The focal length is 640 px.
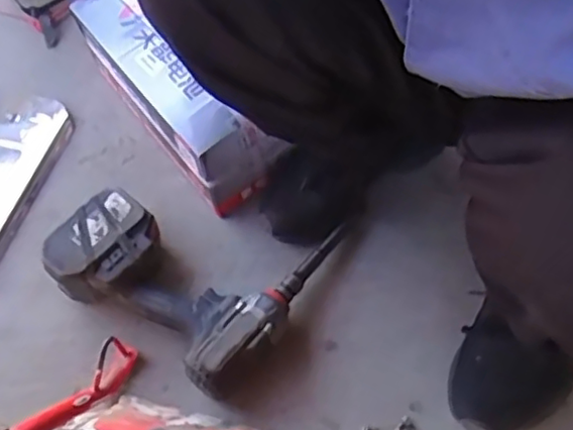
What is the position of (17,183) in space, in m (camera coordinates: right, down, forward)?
(-0.346, -0.041, 0.814)

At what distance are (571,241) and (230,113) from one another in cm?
44.9

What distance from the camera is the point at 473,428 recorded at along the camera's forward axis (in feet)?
1.98

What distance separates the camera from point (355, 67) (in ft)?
1.48

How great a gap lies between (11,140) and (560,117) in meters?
0.75

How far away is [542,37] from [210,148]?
0.49 meters

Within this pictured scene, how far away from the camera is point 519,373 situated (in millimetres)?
603

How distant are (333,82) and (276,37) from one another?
0.237ft

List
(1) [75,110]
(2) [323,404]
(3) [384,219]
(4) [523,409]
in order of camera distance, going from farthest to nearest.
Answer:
1. (1) [75,110]
2. (3) [384,219]
3. (2) [323,404]
4. (4) [523,409]

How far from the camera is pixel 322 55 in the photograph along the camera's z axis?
0.43 m

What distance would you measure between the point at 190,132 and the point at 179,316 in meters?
0.20

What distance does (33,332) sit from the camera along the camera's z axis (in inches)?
28.30

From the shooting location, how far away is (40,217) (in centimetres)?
80.3

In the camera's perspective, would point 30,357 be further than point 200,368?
Yes

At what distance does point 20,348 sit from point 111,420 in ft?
0.60

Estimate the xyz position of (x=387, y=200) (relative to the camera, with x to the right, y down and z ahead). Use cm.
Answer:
(12.0, -1.7, 75.8)

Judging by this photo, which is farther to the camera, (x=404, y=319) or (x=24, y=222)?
(x=24, y=222)

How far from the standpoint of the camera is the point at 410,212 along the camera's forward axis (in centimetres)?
74.5

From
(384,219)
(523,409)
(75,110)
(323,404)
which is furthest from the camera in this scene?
(75,110)

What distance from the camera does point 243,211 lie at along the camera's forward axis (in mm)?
779

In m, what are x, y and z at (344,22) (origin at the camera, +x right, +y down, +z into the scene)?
(0.038, -0.125, 0.416)

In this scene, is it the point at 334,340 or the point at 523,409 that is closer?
the point at 523,409

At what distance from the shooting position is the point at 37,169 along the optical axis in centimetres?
82.5
